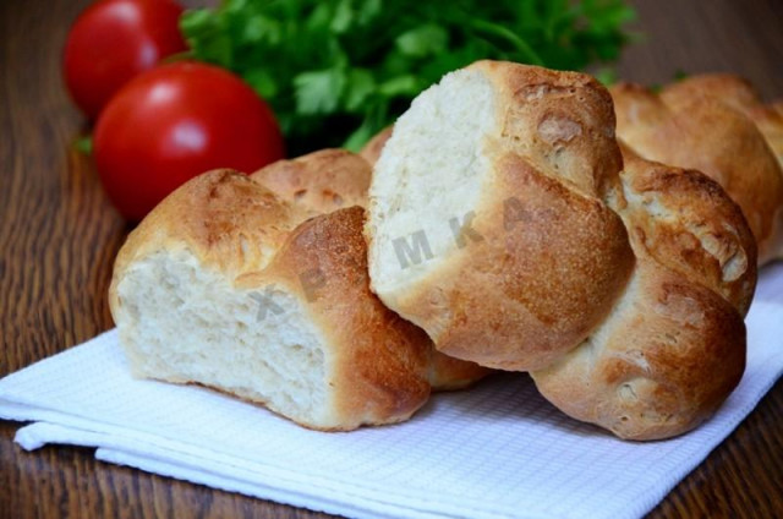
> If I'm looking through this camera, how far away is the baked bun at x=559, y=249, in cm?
52.7 cm
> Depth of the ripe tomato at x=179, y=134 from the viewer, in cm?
73.6 cm
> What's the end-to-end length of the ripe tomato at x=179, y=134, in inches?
2.8 in
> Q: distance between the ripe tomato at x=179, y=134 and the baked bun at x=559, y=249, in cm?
25.3 cm
